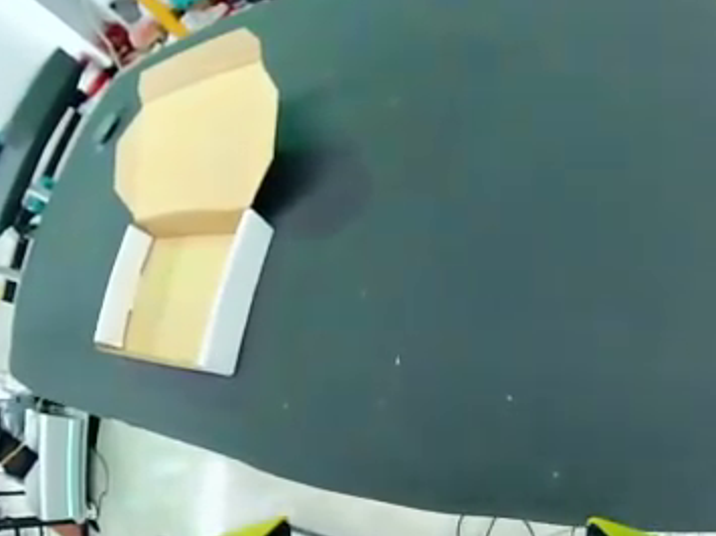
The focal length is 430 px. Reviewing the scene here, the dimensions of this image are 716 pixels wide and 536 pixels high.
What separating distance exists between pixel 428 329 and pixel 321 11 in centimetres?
51.8

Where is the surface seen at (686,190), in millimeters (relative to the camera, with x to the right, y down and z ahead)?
(257, -80, 265)

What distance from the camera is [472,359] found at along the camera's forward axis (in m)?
0.284

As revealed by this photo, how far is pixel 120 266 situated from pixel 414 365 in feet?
1.187

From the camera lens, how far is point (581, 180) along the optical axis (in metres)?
0.302

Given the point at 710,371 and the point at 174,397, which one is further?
the point at 174,397

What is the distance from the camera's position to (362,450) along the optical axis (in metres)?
0.292

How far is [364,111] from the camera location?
0.419 meters

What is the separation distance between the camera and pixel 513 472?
0.244 metres

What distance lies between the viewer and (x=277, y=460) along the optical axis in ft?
1.040

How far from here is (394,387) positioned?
11.78 inches

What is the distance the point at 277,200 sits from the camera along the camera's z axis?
1.366ft

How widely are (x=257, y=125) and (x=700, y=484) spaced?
44.9cm

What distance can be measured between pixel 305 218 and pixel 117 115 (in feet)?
1.963

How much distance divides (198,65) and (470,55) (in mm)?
277

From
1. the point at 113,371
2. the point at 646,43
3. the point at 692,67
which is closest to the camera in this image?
the point at 692,67

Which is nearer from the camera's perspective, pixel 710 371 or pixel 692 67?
pixel 710 371

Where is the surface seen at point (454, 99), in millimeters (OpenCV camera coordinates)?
(85, -167, 381)

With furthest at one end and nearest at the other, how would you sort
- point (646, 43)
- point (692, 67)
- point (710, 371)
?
1. point (646, 43)
2. point (692, 67)
3. point (710, 371)

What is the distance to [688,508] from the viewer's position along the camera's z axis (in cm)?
18.3

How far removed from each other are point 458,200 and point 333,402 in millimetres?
189

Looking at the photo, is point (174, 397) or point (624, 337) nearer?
point (624, 337)

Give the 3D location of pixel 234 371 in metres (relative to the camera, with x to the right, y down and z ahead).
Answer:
(-0.113, 0.088, 0.362)
